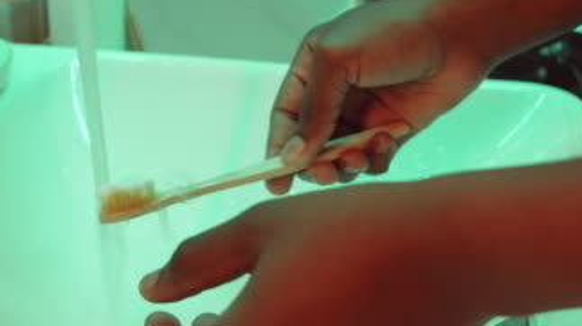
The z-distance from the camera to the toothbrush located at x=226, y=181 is 1.18 m.
